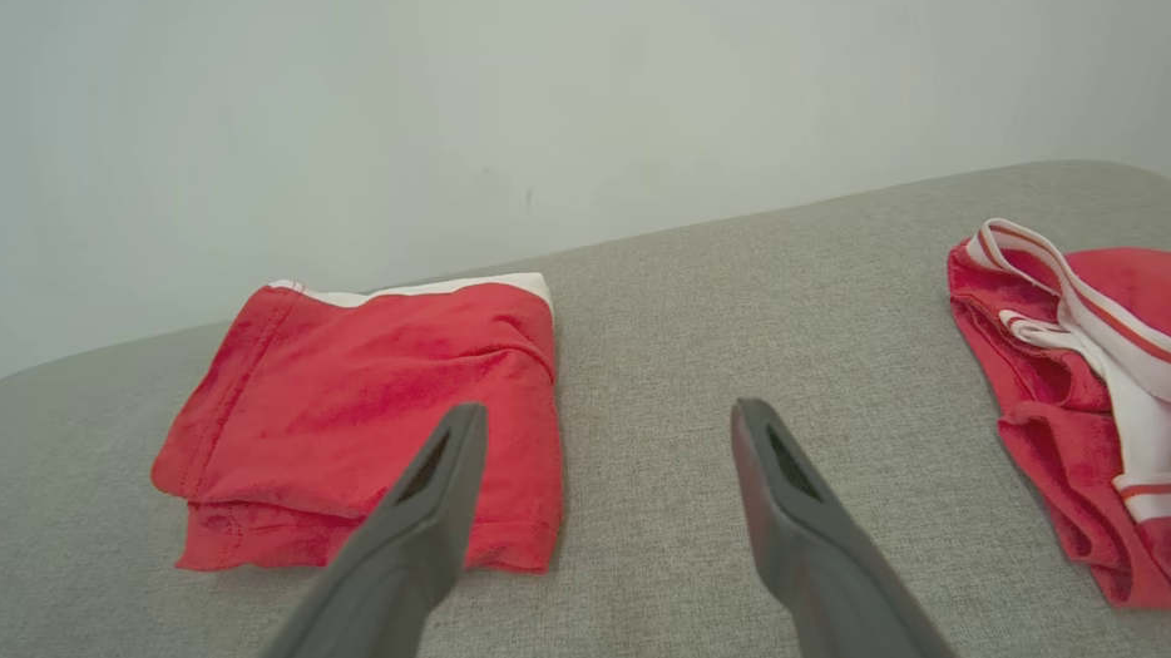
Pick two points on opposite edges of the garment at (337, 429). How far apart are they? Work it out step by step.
Actual size ≈ 16.2 cm
Endpoints: (168, 435), (555, 422)
Apparent size = √((555 - 168)² + (435 - 422)²) = 387 px
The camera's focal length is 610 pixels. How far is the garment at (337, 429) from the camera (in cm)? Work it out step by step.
Distance from the camera = focal length · actual size / apparent size = 610 · 16.2 / 387 = 25.5 cm
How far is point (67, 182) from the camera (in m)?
0.613
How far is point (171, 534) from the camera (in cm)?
28.1
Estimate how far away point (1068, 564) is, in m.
0.191
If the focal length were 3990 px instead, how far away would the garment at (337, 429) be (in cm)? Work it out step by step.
Distance from the camera = focal length · actual size / apparent size = 3990 · 16.2 / 387 = 167.0 cm
